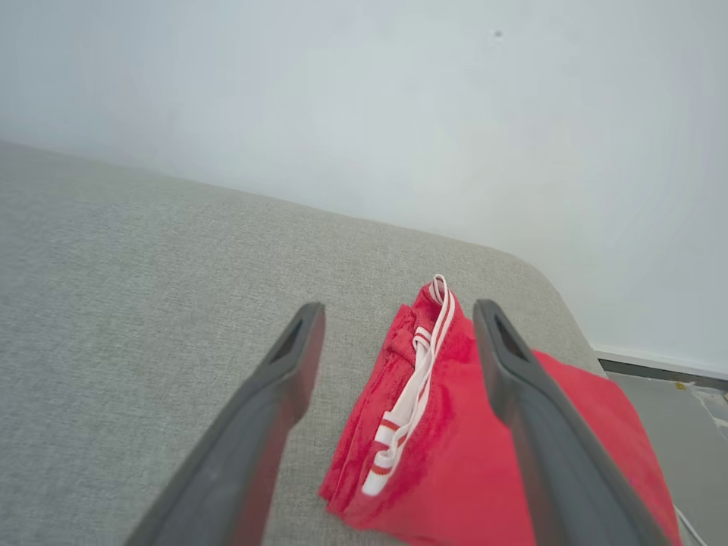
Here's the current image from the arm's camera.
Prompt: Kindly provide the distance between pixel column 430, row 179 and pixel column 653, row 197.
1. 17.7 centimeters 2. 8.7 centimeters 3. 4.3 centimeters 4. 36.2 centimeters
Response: 4

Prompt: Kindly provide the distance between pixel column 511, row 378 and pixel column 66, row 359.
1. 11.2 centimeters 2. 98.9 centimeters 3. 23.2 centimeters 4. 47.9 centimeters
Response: 3

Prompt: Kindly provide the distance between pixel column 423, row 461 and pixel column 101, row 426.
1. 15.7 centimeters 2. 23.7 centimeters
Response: 1

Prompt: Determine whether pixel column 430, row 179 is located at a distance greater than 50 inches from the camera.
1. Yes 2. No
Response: 2

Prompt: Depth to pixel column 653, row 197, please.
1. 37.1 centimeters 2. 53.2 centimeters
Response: 2

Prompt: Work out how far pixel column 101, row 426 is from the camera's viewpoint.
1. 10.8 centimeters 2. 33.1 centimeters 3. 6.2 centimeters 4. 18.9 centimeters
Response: 4

